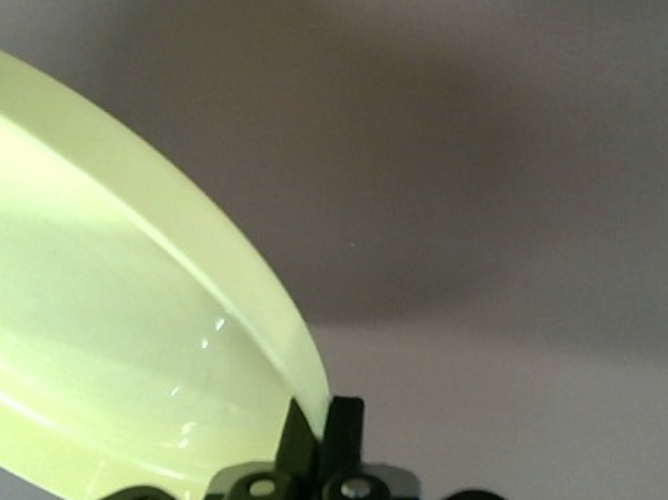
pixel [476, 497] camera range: 0.114 metres
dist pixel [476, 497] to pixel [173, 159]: 0.232 metres
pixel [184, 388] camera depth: 0.195 metres
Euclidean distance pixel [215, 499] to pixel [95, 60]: 0.220 metres
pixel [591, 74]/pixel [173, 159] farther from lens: pixel [173, 159]
